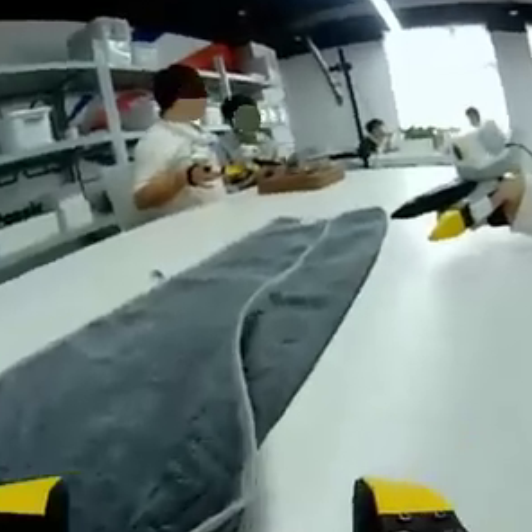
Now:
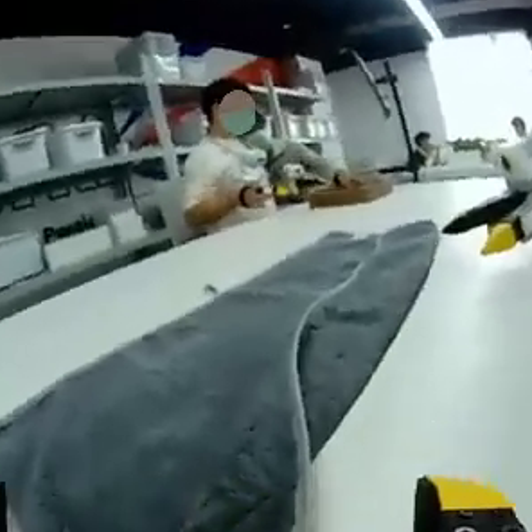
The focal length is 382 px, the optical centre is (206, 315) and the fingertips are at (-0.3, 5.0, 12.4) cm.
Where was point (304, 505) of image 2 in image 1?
[251, 491]
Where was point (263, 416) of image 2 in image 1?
[209, 402]
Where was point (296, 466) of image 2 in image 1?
[242, 452]
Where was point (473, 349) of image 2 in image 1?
[421, 337]
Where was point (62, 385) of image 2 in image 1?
[10, 374]
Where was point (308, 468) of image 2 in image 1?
[254, 453]
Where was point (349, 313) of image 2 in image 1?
[295, 298]
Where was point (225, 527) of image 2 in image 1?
[175, 514]
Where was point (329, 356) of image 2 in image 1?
[275, 342]
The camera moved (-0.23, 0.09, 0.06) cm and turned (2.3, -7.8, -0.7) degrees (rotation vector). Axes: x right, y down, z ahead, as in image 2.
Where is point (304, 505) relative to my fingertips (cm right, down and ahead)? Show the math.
Match in image 1: (251, 491)
Lens distortion: too large to triangulate
Estimated depth ≈ 15.0 cm
Right of the camera ≈ 4.3 cm
Down from the camera ≈ 8.4 cm
Offset = (right, down, depth) - fingertips = (4.3, 8.4, 15.0) - (-0.3, 5.0, 12.4) = (4.6, 3.4, 2.6) cm
If I closed now, would that point be between the fingertips? no
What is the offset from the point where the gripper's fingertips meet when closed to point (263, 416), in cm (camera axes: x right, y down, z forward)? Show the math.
Match in image 1: (209, 402)
Lens distortion: small
Corrected for the turn = (209, 402) rotated by (-2.3, 7.8, 0.7) degrees = (261, 420)
Shift in y = 420 - 416 = 4 px, too small to triangulate
Estimated depth ≈ 22.5 cm
Right of the camera ≈ 3.4 cm
Down from the camera ≈ 6.1 cm
Offset = (right, down, depth) - fingertips = (3.4, 6.1, 22.5) - (-0.3, 5.0, 12.4) = (3.7, 1.1, 10.1) cm
If I closed now, would that point be between the fingertips? no
